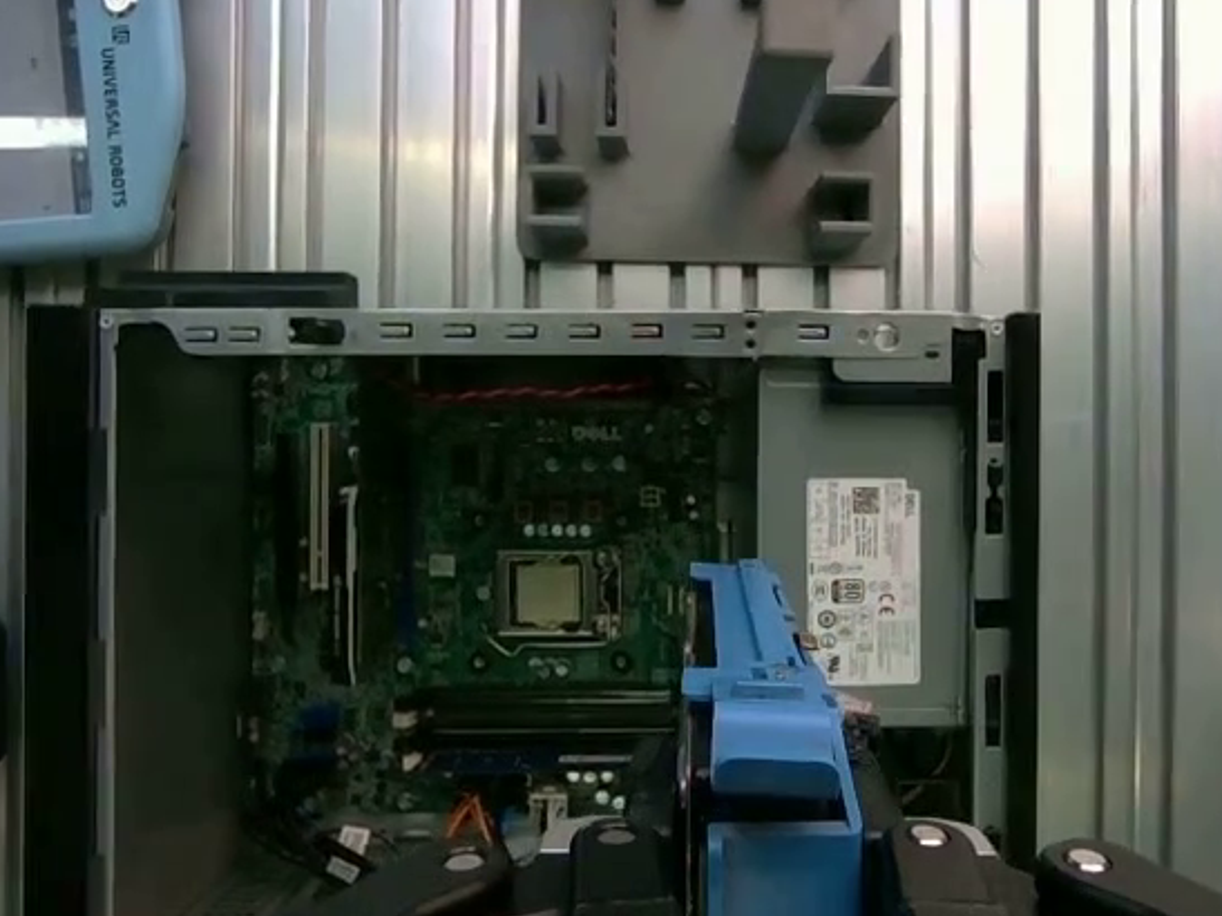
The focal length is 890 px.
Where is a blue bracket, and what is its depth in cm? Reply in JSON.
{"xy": [769, 709], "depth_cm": 13.3}
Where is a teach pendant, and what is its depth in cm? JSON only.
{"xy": [79, 61], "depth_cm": 43.7}
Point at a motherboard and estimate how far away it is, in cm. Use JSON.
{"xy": [546, 552], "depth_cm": 46.4}
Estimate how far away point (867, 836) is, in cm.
12.0
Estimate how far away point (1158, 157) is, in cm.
49.6
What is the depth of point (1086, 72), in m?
0.49
